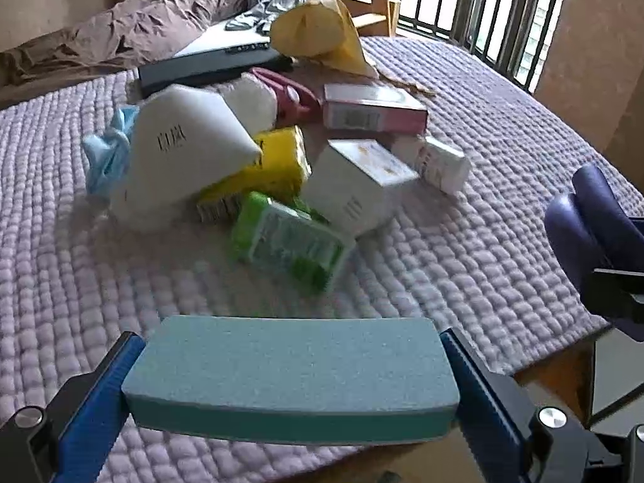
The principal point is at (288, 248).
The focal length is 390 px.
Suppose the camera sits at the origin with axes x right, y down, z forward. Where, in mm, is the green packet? (-4, -1, 199)
